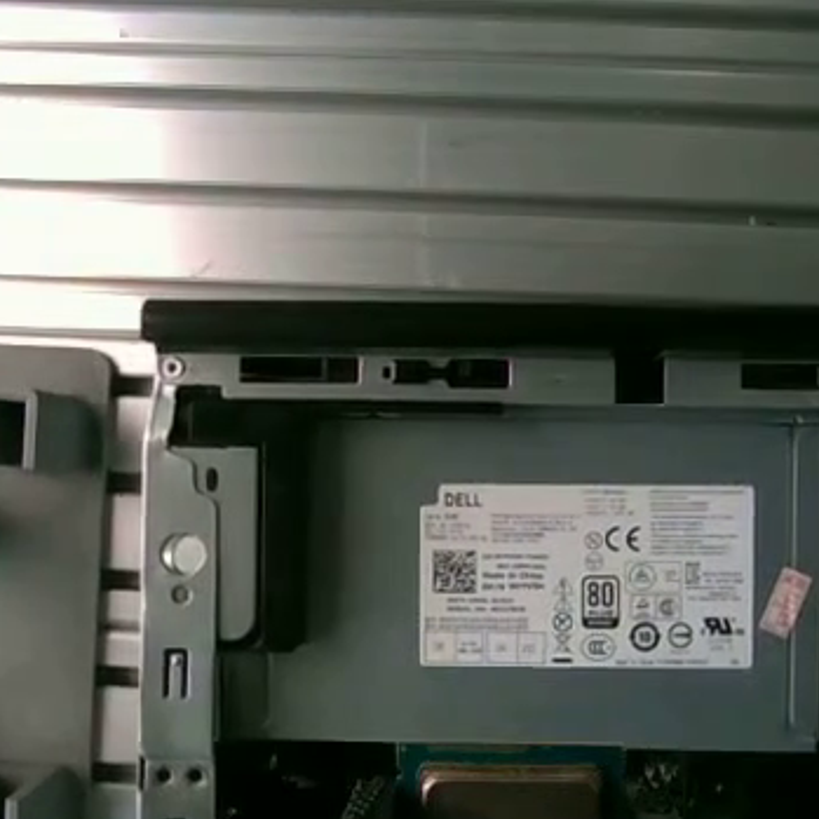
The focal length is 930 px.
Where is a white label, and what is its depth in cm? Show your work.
Position in the image: (543, 576)
Edges: (421, 577), (752, 577)
Apparent size = 752 − 421 = 331 px
True size ≈ 7.7 cm
Distance from the camera = focal length × true size ÷ apparent size = 930 × 7.7 ÷ 331 = 21.6 cm
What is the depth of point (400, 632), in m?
0.22
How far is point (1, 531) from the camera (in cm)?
37.6
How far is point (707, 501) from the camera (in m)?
0.22
